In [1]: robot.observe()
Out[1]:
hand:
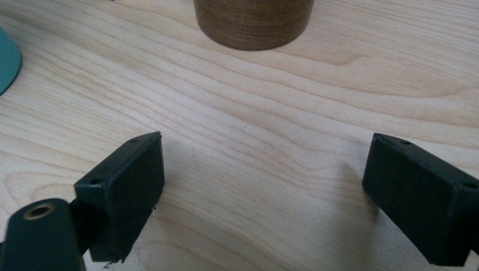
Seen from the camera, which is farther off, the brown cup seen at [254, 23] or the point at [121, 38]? It would be the point at [121, 38].
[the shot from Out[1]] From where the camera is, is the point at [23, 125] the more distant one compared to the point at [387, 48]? nope
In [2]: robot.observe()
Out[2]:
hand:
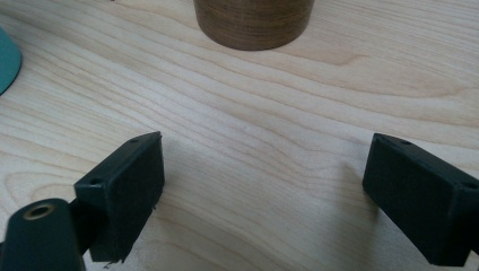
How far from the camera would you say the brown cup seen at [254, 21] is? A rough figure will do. 12cm or so.
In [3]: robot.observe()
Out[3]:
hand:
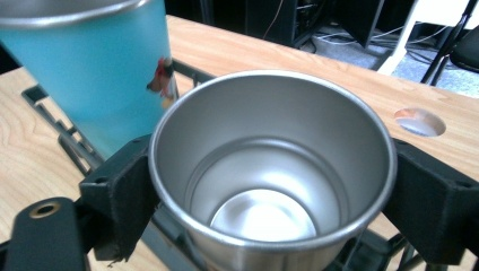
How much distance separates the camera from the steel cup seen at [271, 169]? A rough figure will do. Maybe 13cm.
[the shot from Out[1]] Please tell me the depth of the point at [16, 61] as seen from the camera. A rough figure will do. It's 13cm away.
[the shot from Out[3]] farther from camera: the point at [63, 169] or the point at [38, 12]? Probably the point at [63, 169].
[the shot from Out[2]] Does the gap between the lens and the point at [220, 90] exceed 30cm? nope
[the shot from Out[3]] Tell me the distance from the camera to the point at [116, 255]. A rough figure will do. Roughly 6cm.
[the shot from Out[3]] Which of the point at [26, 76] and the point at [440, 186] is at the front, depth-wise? The closer one is the point at [440, 186].
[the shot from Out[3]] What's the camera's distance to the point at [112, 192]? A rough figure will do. Depth: 6cm.
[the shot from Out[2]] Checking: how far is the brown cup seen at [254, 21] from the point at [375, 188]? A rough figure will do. It comes to 9cm.
